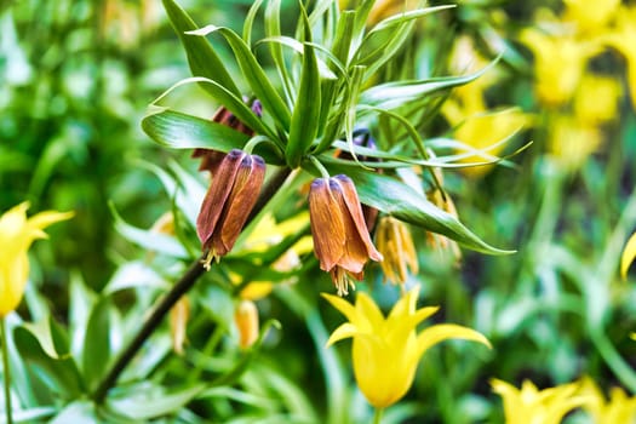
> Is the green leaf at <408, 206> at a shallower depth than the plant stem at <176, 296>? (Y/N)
Y
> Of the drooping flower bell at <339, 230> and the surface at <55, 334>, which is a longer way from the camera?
the surface at <55, 334>
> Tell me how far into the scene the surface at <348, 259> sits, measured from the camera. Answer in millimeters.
~578 mm
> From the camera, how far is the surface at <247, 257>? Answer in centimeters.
~71.3 cm
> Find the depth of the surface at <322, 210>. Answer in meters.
~0.574 m
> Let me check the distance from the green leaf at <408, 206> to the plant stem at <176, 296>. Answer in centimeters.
~15.5 cm
